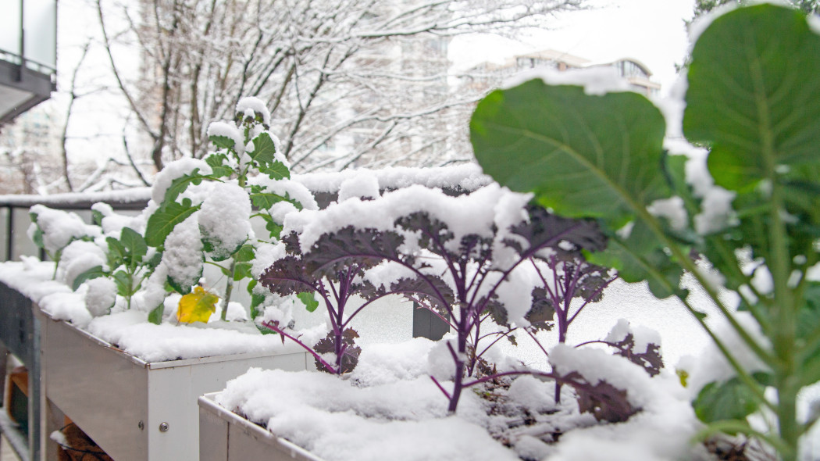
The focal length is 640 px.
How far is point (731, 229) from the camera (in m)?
0.502
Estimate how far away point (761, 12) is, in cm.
41.2
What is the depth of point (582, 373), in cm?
62.9
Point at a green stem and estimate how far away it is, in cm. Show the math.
Position in the image: (705, 286)
Edge pixels: (638, 208), (772, 365)
Apparent size = √((772 - 638)² + (365 - 208)²) = 206 px
True size ≈ 15.9 cm
Distance from the camera = focal length × true size / apparent size = 640 × 15.9 / 206 = 49.4 cm
